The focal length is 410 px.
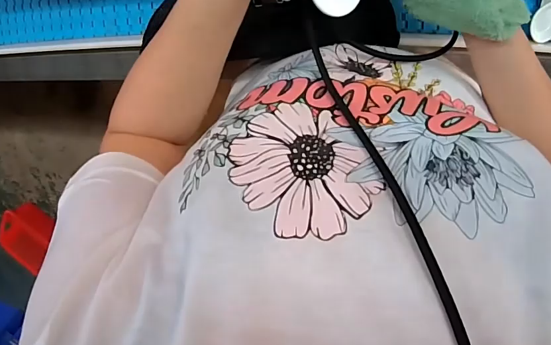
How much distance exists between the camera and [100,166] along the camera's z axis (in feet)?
0.94

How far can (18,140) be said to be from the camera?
5.752 ft

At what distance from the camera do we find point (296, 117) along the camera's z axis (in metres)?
0.25

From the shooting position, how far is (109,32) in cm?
49.9

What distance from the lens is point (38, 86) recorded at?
5.406 feet

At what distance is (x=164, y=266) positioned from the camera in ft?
0.68

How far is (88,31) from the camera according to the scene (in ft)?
1.65

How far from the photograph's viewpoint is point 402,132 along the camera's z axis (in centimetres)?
25.2

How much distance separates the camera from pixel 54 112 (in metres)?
1.72
